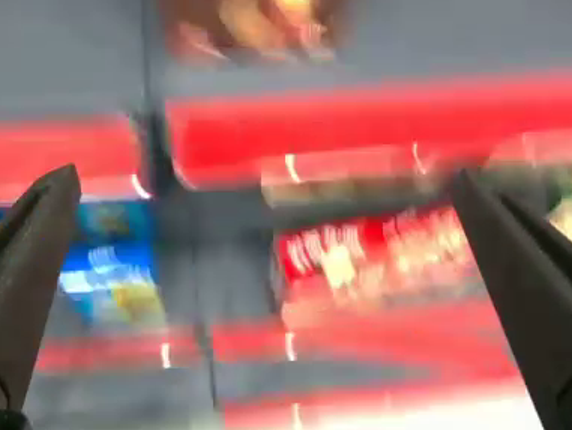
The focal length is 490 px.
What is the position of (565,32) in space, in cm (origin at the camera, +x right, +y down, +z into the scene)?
(15.8, -10.4, 29.3)

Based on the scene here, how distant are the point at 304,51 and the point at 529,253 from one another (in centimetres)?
19.3

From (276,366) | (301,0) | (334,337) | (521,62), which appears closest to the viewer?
(301,0)

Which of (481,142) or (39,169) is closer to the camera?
(39,169)

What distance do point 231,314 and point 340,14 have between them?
0.419m

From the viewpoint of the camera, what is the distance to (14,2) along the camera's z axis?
0.892 feet

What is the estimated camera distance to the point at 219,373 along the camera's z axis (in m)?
0.708

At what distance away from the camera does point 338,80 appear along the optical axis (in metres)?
0.264

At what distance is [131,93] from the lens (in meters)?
0.248

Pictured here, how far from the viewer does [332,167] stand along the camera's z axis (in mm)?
278

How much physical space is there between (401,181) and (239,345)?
306 millimetres

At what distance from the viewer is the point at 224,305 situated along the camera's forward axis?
593 millimetres

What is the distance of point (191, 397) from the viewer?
2.316 feet

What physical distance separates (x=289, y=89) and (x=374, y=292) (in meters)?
0.370

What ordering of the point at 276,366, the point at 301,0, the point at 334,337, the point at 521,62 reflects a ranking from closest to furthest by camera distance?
1. the point at 301,0
2. the point at 521,62
3. the point at 334,337
4. the point at 276,366

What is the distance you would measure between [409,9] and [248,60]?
104 millimetres

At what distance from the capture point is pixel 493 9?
0.976ft

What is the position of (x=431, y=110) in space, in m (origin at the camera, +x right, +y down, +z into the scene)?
(0.078, -0.056, 0.272)

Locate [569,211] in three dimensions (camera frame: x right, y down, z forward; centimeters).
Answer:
(31.4, -0.5, 58.0)

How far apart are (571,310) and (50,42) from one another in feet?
0.895

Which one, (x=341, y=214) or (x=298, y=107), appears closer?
(x=298, y=107)

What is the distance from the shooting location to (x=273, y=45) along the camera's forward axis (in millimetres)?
257
